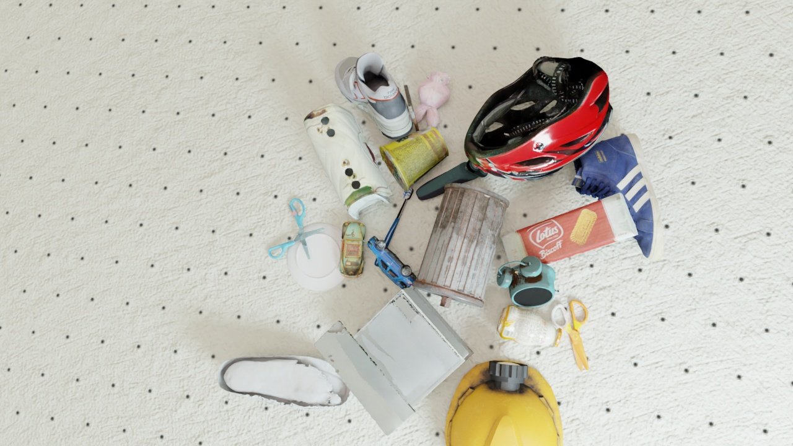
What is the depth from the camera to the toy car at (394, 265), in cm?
106.6
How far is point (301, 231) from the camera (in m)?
1.125
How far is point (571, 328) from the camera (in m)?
1.010
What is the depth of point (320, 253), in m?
1.117
